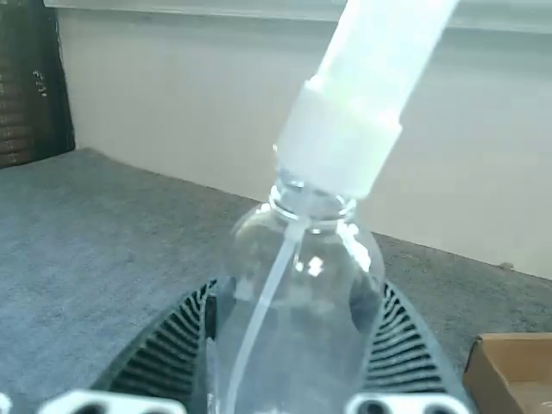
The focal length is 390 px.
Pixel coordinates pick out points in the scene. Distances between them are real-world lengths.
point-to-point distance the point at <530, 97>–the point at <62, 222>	52.6 cm.
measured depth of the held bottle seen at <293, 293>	8.7 cm.
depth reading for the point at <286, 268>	8.7 cm.
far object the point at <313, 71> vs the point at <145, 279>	The point at <313, 71>.
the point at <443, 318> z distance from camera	34.6 cm.
